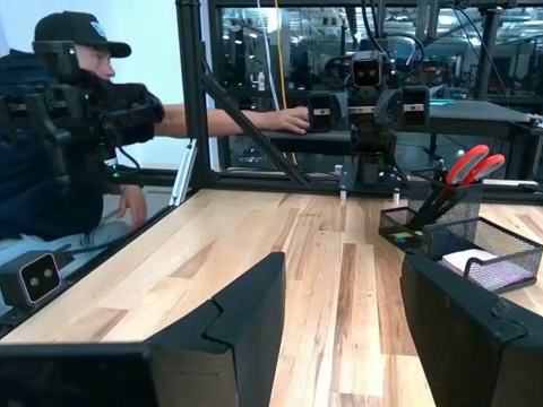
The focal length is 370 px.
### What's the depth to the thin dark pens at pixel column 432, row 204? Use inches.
20 in

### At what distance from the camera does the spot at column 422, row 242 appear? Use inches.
19 in

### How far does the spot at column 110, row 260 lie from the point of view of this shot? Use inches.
21 in

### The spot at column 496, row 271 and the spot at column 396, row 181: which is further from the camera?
the spot at column 396, row 181

